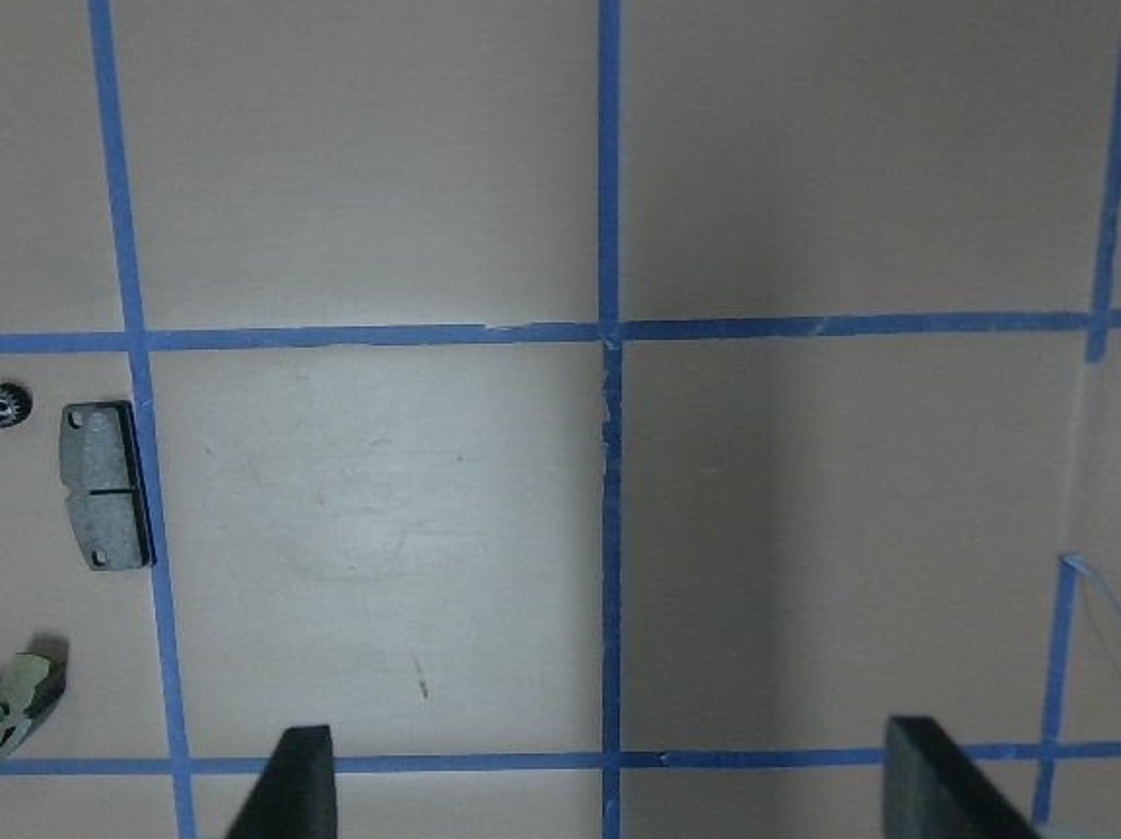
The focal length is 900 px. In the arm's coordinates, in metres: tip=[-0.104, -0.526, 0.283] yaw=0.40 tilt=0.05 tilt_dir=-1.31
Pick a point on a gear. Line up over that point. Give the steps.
Gear: pixel (2, 404)
Spot straight below the gripper: (565, 431)
Gap right in the image ≈ -0.289 m
Gap up in the image ≈ 0.020 m
Image right, in the arm's axes = (cos(yaw), sin(yaw)) = (cos(0.40), sin(0.40)) = (0.921, 0.389)
Image up, in the arm's axes = (-sin(yaw), cos(yaw)) = (-0.389, 0.921)
Move = gap right × image right + gap up × image up = -0.289 × (0.921, 0.389) + 0.020 × (-0.389, 0.921) = (-0.274, -0.094) m
Target = tip + move = (-0.104, -0.526) + (-0.274, -0.094) = (-0.378, -0.620) m
Distance to move = √((-0.274)² + (-0.094)²) = 0.290 m
Lined up before moving (within 0.02 m)? 0.290 ≥ 0.02, so no
